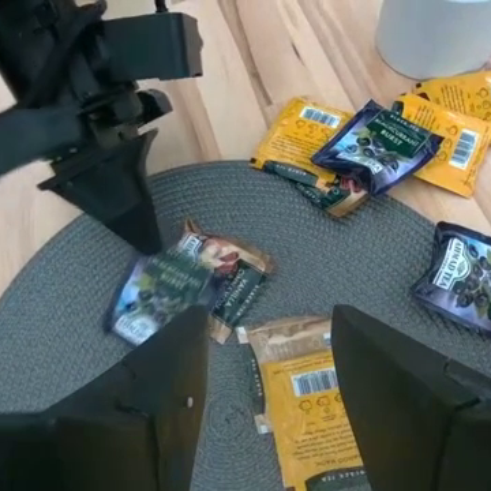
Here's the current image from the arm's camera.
is the yellow packet located at (302, 396) left or right of the lone dark packet located at (475, 278) in this picture?
1. left
2. right
Answer:
1.
Does the gripper overshoot the lone dark packet located at (475, 278) with its fingertips when it advances 30 centimeters in its pointing direction?
1. Yes
2. No
Answer:
1.
In the camera frame, which vertical direction should the end effector take to move toward the yellow packet located at (302, 396): up or down?
1. down
2. up
Answer:
1.
In the camera image, is the yellow packet located at (302, 396) up or down from the lone dark packet located at (475, 278)?
1. down
2. up
Answer:
1.
